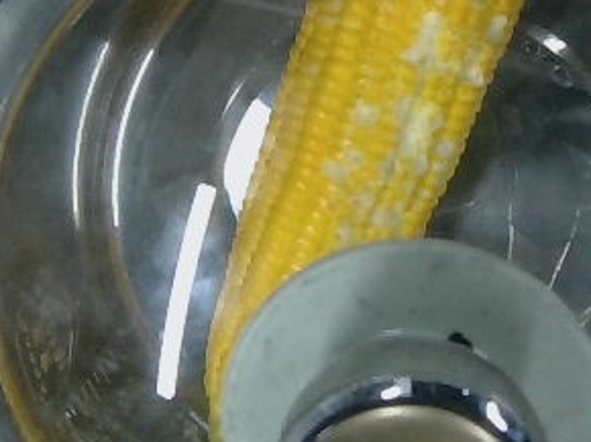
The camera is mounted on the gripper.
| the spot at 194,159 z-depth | 29cm |
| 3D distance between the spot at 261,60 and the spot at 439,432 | 16cm |
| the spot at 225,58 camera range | 27cm |
